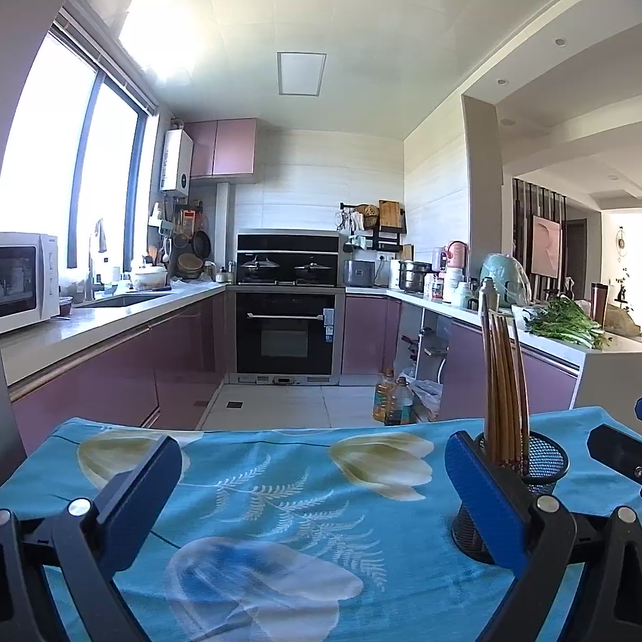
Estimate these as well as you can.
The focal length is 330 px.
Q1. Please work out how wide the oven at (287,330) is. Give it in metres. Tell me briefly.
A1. The oven at (287,330) measures 0.82 metres across.

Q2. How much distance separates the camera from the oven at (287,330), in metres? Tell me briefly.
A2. The depth of the oven at (287,330) is 2.48 metres.

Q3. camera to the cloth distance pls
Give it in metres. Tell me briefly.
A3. From where the picture was taken, the cloth is about 0.23 metres away.

